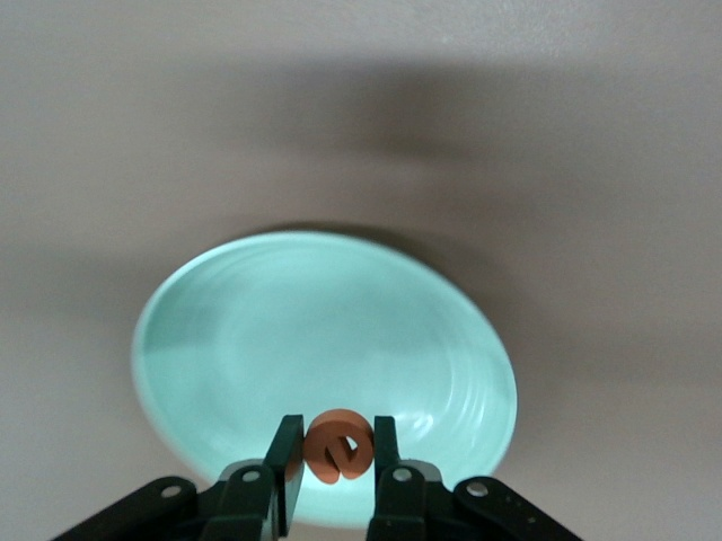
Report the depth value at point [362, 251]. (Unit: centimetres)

About 19.3cm from the camera.

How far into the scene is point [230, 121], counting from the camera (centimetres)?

It's roughly 18.5cm from the lens.

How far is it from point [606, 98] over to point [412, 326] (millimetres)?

About 126mm, straight-line.

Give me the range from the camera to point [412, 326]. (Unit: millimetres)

That's 216mm.

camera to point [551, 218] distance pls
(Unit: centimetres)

18.9cm or so.

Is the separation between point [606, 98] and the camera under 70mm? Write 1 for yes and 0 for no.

0

